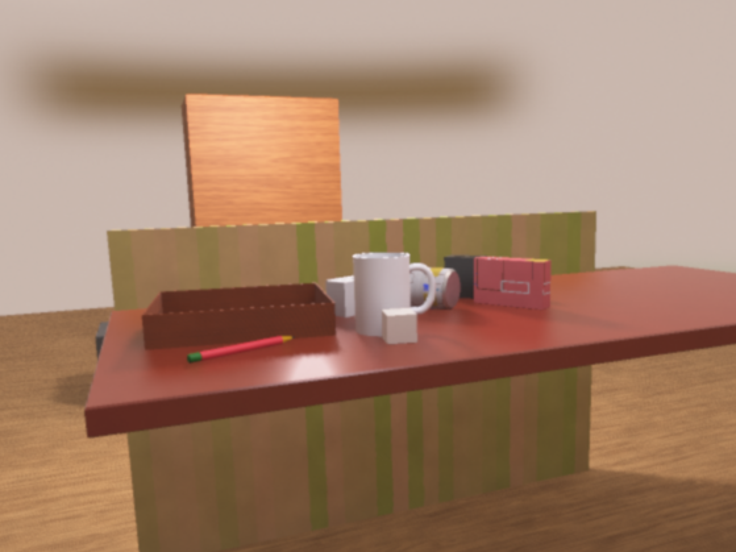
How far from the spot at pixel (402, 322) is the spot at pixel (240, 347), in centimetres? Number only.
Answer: 20.0
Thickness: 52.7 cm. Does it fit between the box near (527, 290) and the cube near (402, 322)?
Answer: No.
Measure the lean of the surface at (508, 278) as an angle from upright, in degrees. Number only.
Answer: 0
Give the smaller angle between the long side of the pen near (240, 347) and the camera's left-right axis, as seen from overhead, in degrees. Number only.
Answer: 41
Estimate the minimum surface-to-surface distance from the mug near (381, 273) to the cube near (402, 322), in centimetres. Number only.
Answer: 1.1
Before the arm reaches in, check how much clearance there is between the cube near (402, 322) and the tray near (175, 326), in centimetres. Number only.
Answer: 6.7
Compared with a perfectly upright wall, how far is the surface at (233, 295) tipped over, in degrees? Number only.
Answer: 0
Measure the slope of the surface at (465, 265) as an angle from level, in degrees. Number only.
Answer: 90
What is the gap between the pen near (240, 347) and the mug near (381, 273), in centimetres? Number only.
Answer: 8.9
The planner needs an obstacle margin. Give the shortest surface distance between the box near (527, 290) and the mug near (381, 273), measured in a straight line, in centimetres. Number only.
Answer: 19.4
